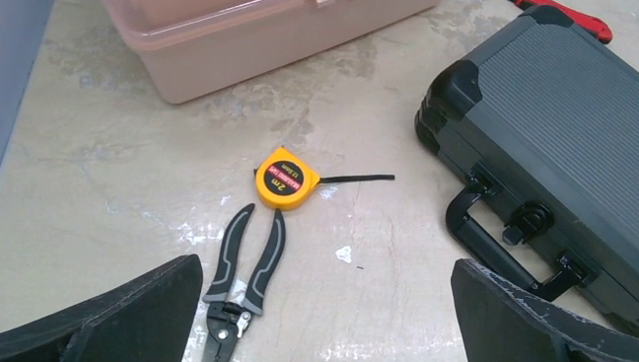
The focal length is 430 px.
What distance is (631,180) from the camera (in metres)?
0.377

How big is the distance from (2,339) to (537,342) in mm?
99

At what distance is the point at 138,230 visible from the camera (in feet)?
1.385

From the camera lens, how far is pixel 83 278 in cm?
39.8

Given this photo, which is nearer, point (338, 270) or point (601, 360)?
point (601, 360)

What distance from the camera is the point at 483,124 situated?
396mm

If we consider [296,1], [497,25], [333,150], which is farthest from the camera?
[497,25]

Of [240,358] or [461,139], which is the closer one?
[240,358]

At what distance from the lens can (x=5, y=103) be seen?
0.467 meters

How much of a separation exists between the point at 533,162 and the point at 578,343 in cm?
34.4

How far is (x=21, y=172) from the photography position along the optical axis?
17.32 inches

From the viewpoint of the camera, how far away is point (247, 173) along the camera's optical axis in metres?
0.458

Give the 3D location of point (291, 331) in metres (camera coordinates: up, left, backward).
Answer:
(-0.139, 0.025, -0.390)

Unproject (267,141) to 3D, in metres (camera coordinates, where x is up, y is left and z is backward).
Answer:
(0.043, 0.056, -0.478)

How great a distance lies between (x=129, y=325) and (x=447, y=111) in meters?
0.376

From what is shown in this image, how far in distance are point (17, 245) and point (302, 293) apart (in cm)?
26.7

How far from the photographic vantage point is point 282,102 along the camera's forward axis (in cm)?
50.4

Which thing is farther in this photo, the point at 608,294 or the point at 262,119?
the point at 262,119

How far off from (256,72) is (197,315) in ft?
0.903

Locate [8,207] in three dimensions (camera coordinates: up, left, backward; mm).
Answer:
(-26, 297, -423)

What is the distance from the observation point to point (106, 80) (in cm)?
49.7

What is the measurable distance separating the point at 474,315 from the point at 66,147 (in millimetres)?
461

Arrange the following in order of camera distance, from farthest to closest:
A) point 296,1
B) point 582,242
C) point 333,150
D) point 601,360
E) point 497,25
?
1. point 497,25
2. point 333,150
3. point 296,1
4. point 582,242
5. point 601,360
